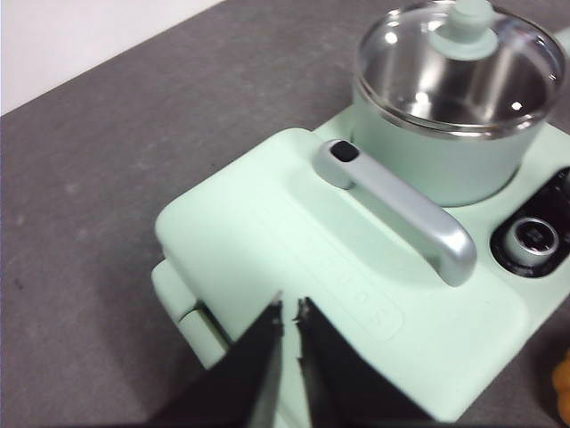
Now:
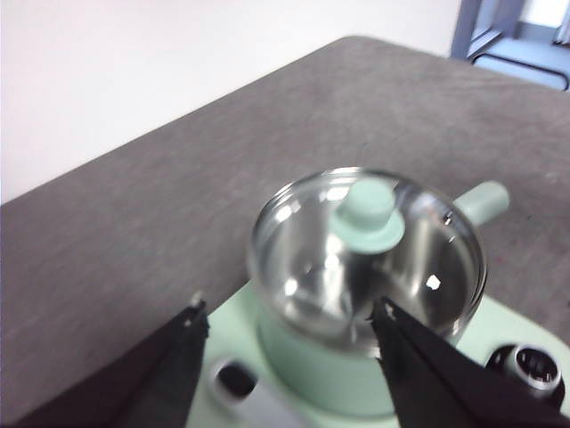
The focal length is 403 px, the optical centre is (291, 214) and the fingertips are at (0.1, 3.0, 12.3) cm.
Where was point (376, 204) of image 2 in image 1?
[477, 14]
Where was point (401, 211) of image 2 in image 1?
[494, 31]
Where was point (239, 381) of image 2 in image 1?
[346, 152]
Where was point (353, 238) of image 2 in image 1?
[450, 49]
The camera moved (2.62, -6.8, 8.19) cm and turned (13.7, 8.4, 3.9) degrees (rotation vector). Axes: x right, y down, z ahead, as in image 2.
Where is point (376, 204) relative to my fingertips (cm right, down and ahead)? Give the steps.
Match in image 1: (477, 14)
Lens distortion: small
Corrected for the turn = (477, 14) rotated by (-13.7, -8.4, -3.9) degrees = (388, 121)
Parallax in y = 121 - 204 = -83 px
Pixels from centre = 121 - 214 = -93 px
Depth = (focal length * move down - pixels from centre * move ahead) / parallax = (403 * (-6.8) - (-93) * 8.19) / (-83) = (-2740.4 - (-761.67)) / (-83) = -1978.73 / (-83) = 23.8 cm
Right of the camera = (x - centre x) * depth / focal length = (376 - 291) * 23.8 / 403 = 5.0 cm
Down from the camera = (y - centre y) * depth / focal length = (204 - 214) * 23.8 / 403 = -0.6 cm
From the fingertips = (right, down, depth) - fingertips = (5.0, -0.6, 23.8) - (0.1, 3.0, 12.3) = (4.9, -3.6, 11.5) cm
Would closing now pinch that exact spot? no
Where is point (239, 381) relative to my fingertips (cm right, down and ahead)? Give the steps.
Match in image 1: (346, 152)
Lens distortion: small
Corrected for the turn = (346, 152) rotated by (-13.7, -8.4, -3.9) degrees = (285, 248)
Parallax in y = 248 - 381 = -133 px
Pixels from centre = 248 - 214 = 34 px
Depth = (focal length * move down - pixels from centre * move ahead) / parallax = (403 * (-6.8) - 34 * 8.19) / (-133) = (-2740.4 - 278.46) / (-133) = -3018.86 / (-133) = 22.7 cm
Right of the camera = (x - centre x) * depth / focal length = (239 - 291) * 22.7 / 403 = -2.9 cm
Down from the camera = (y - centre y) * depth / focal length = (381 - 214) * 22.7 / 403 = 9.4 cm
From the fingertips = (right, down, depth) - fingertips = (-2.9, 9.4, 22.7) - (0.1, 3.0, 12.3) = (-3.0, 6.4, 10.4) cm
Would closing now pinch that exact spot? no
